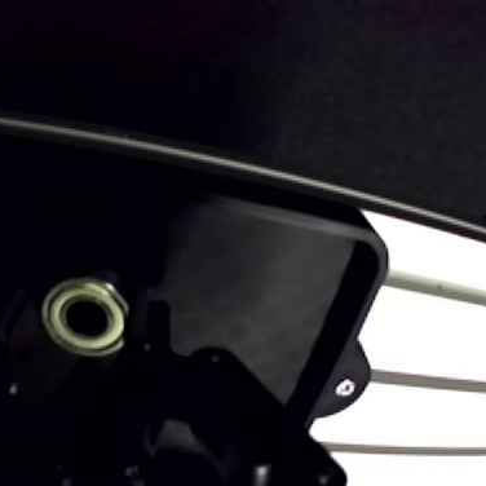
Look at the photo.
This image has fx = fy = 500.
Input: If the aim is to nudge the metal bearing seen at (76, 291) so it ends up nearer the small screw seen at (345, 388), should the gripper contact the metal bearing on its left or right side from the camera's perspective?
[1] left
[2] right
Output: 1
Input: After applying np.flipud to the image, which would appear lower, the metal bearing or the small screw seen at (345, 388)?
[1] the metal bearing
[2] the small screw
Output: 1
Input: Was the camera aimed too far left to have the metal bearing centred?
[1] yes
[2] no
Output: 2
